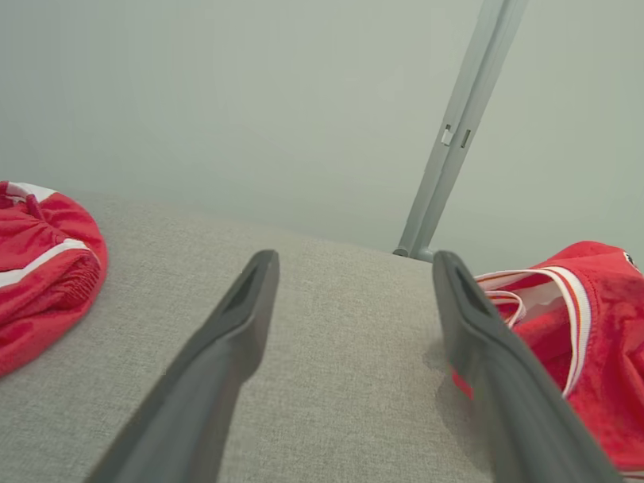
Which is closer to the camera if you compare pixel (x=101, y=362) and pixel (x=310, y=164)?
Pixel (x=101, y=362).

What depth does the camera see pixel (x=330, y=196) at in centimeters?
Approx. 76.7 cm.

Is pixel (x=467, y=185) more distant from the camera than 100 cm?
No.

